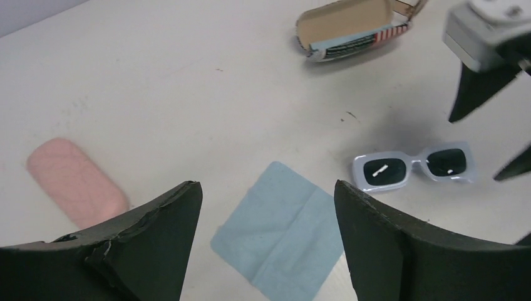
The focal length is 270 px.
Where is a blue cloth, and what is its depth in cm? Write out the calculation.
Position in the image: (277, 239)
Edges: (251, 283), (323, 190)
Size in the image = sqrt((323 - 251)^2 + (283 - 190)^2) = 118 px
Real size ≈ 13.9 cm
Depth = focal length * real size / size in the image = 270 * 13.9 / 118 = 31.8 cm
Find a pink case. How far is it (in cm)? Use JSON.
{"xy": [89, 197], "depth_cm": 32.7}
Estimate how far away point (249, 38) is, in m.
0.454
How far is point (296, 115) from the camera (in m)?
0.391
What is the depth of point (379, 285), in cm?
8.8
